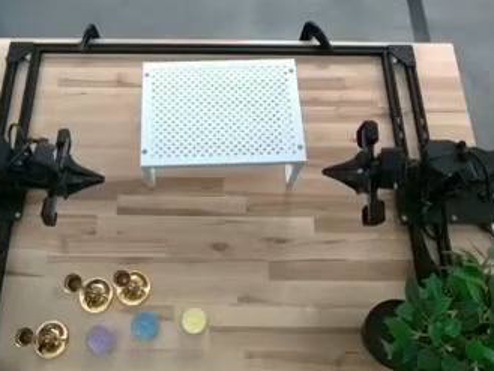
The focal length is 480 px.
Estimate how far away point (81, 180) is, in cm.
88.1
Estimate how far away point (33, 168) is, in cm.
82.2
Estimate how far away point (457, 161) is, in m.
0.778
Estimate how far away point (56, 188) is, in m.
0.858
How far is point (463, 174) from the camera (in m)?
0.828
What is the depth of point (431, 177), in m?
0.812
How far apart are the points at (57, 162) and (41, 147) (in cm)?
6.9
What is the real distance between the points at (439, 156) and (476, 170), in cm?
12.4
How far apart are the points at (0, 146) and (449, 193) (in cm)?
81.3
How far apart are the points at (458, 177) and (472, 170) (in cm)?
4.7
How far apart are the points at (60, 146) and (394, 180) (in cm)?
60.7
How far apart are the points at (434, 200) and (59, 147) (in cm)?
72.5
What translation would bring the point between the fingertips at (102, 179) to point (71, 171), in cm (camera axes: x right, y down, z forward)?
-5.7, -1.5, -0.8
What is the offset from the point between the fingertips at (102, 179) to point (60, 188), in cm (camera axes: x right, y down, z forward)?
-6.7, 1.1, -4.2
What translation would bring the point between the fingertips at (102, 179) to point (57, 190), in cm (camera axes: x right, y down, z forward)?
-7.3, 1.5, -3.8
